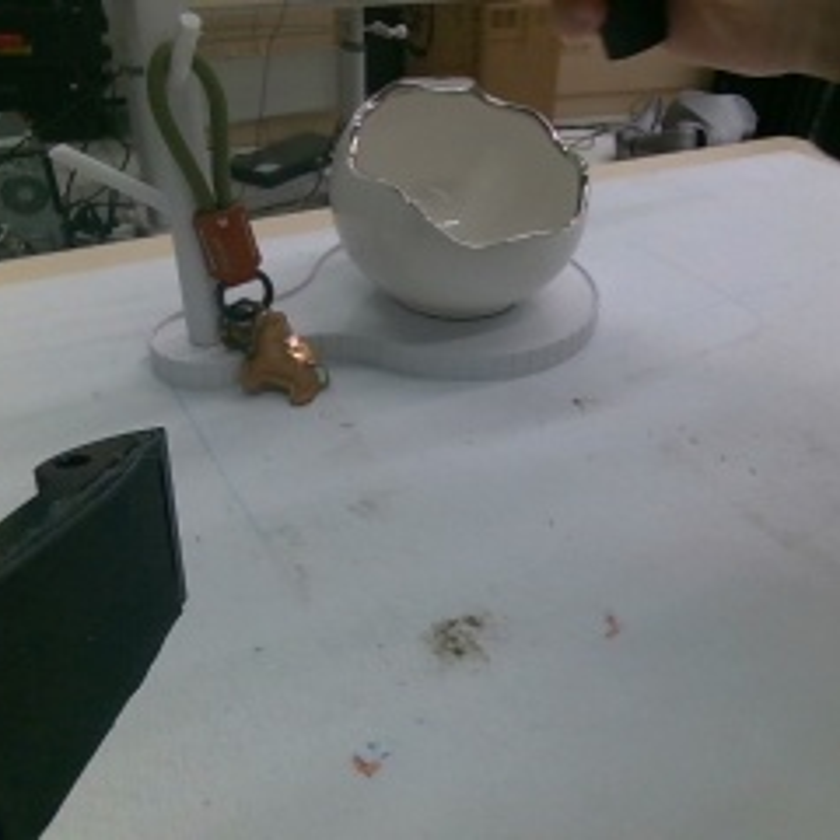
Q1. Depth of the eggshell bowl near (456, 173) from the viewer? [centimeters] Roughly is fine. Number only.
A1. 44

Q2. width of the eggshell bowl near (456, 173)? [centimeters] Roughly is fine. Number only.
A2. 13

